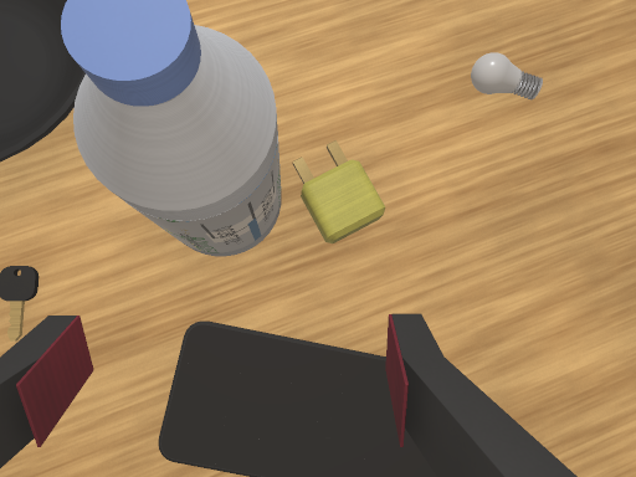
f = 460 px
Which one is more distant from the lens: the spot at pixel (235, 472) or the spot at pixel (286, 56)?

The spot at pixel (286, 56).

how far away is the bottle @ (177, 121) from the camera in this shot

Approximately 12.8 centimeters.

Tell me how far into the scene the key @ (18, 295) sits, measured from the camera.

Approximately 24.8 centimeters.

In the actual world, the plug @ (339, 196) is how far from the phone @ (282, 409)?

Approximately 11.7 centimeters.

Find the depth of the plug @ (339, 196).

Approximately 25.0 centimeters.

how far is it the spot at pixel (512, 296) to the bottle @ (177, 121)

Approximately 21.8 centimeters.

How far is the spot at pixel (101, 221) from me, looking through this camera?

Approximately 26.1 centimeters.

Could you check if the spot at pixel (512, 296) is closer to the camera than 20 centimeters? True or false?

False.

